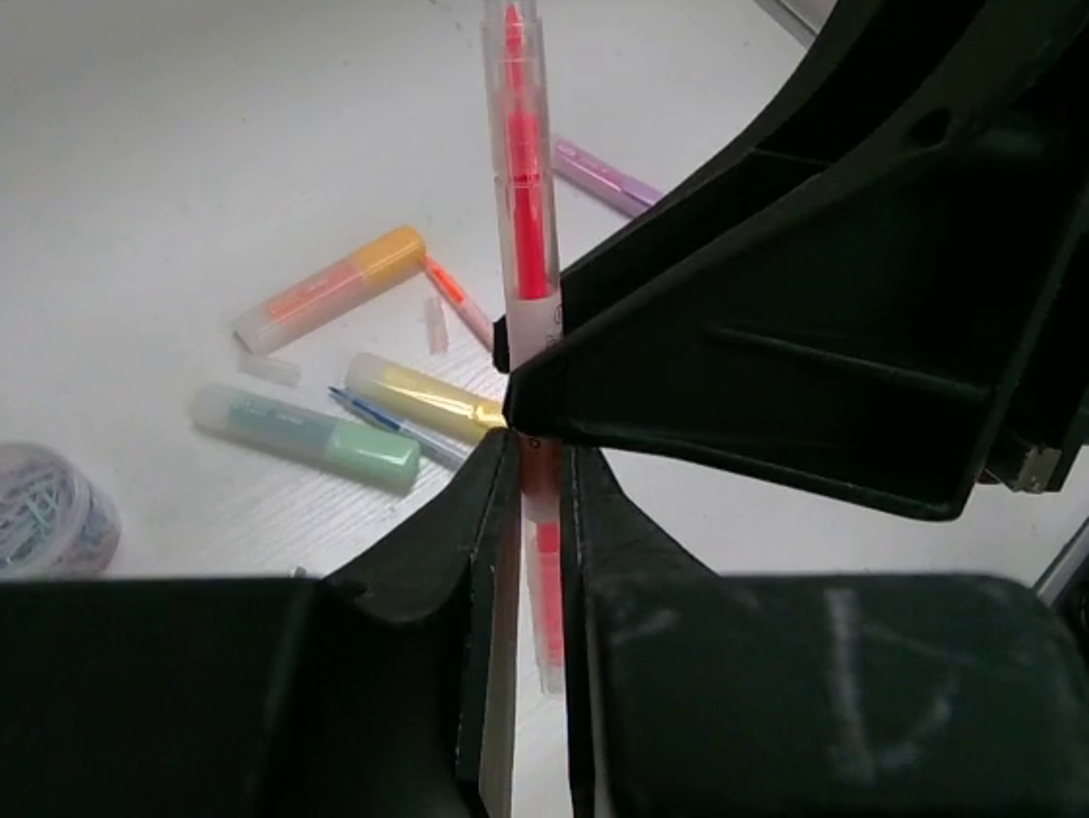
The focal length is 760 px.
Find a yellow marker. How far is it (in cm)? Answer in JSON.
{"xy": [392, 256], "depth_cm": 44.7}
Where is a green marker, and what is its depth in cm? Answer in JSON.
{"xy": [349, 448], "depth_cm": 38.9}
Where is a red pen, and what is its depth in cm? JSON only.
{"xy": [508, 24], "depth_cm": 11.3}
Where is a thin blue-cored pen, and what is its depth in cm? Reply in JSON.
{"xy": [436, 448], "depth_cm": 40.9}
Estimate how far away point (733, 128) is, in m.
0.582
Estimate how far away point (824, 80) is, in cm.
14.4
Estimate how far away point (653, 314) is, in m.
0.125
